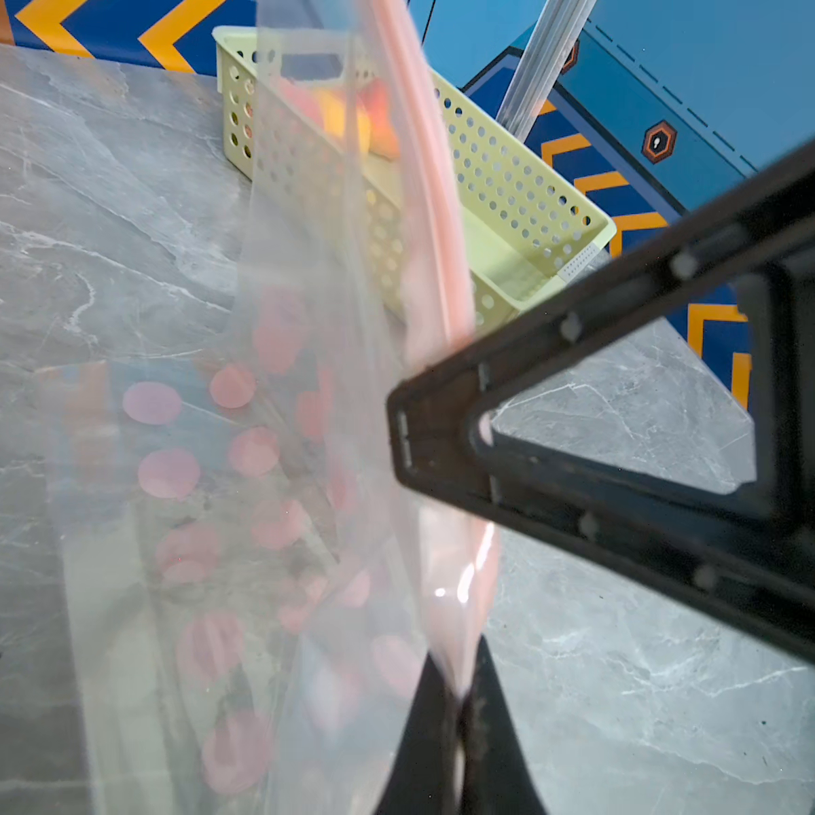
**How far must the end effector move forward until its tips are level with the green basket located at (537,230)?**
42.7 cm.

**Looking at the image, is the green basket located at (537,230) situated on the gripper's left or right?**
Right.

